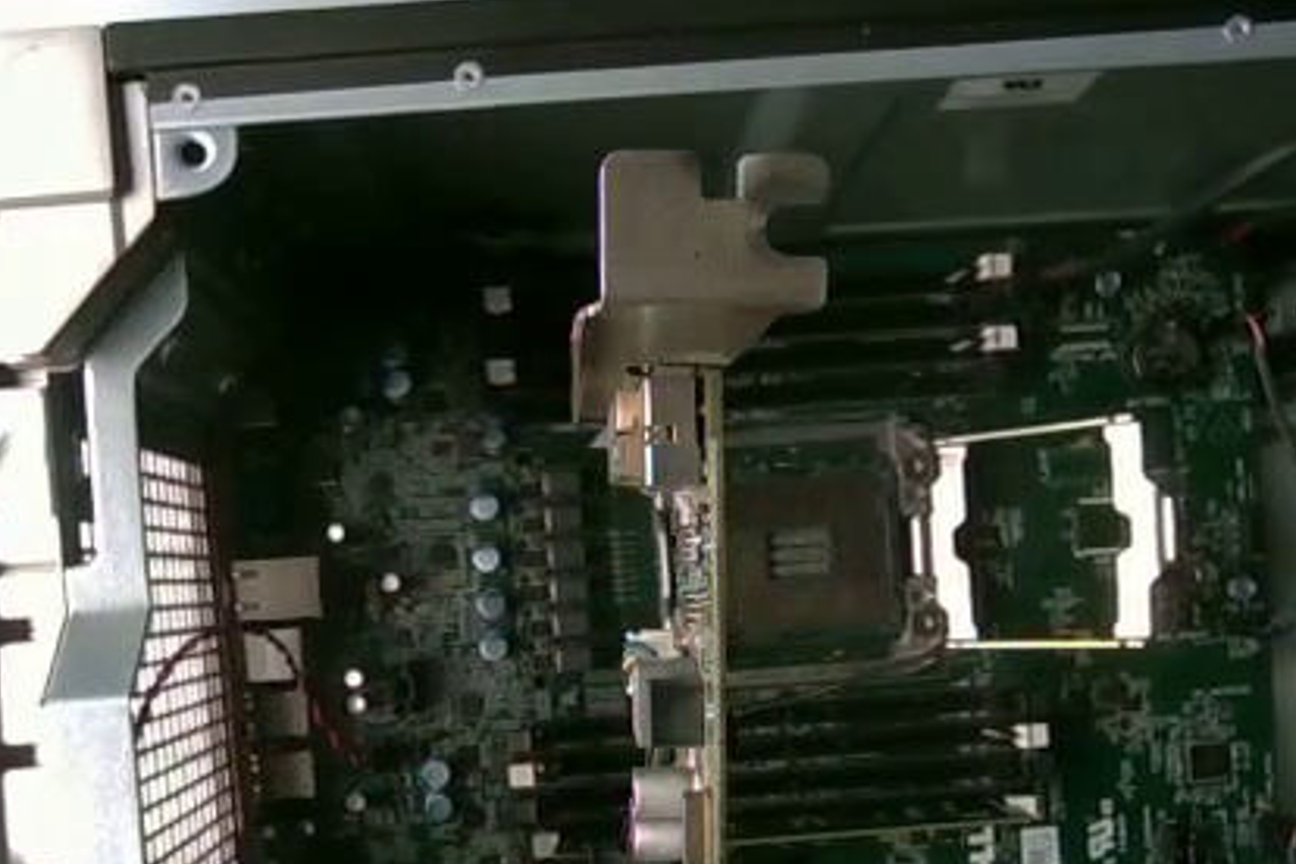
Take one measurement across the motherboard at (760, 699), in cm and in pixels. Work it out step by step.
Real size ≈ 30.4 cm
Endpoints: (253, 718), (1266, 682)
Apparent size = √((1266 − 253)² + (718 − 682)²) = 1014 px
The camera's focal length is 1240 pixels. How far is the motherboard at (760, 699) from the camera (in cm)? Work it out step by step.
Depth = focal length × real size / apparent size = 1240 × 30.4 / 1014 = 37.2 cm
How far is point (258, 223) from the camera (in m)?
0.278
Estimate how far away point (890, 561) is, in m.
0.368
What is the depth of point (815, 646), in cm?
36.9
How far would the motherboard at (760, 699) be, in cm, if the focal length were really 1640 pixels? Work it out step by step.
Depth = focal length × real size / apparent size = 1640 × 30.4 / 1014 = 49.2 cm
